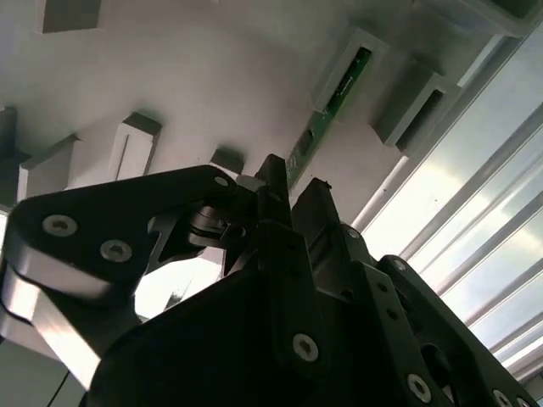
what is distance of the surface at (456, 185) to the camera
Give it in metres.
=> Approx. 0.190 m.
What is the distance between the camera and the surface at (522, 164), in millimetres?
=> Approx. 181 mm.
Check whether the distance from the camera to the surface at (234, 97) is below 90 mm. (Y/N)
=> N.
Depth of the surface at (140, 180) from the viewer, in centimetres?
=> Approx. 9.6 cm.
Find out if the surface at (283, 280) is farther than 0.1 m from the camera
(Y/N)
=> N.
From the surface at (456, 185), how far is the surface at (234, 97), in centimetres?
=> Approx. 13.3 cm.
